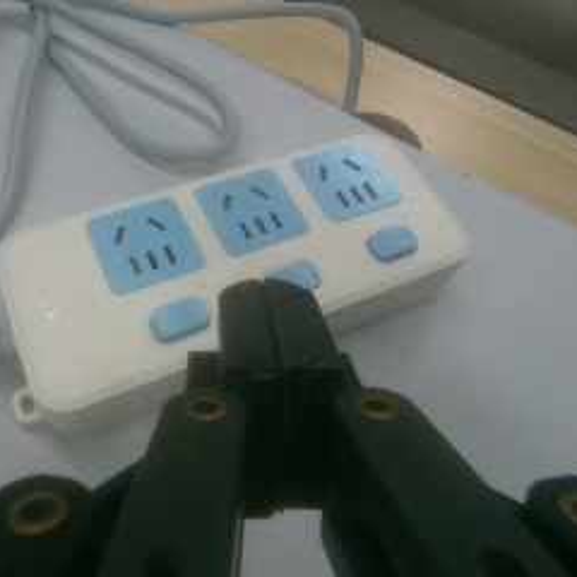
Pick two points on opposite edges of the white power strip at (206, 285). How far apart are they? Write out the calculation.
Physical size ≈ 16.2 cm
Edges: (17, 343), (448, 213)
Size in the image = √((448 − 17)² + (343 − 213)²) = 450 px
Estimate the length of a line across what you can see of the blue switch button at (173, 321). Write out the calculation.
Physical size ≈ 1.8 cm
Edges: (152, 329), (206, 310)
Size in the image = √((206 − 152)² + (329 − 310)²) = 57 px
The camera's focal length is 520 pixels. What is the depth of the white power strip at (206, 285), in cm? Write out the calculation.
Depth = focal length × physical size / size in the image = 520 × 16.2 / 450 = 18.7 cm
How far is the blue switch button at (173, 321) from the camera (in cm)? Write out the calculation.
Depth = focal length × physical size / size in the image = 520 × 1.8 / 57 = 16.4 cm
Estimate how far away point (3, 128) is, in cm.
24.7
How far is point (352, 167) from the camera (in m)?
0.211
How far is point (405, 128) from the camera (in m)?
0.302
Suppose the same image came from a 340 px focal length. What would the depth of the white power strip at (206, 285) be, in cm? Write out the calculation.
Depth = focal length × physical size / size in the image = 340 × 16.2 / 450 = 12.2 cm
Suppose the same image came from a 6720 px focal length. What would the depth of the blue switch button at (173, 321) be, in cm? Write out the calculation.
Depth = focal length × physical size / size in the image = 6720 × 1.8 / 57 = 212.2 cm
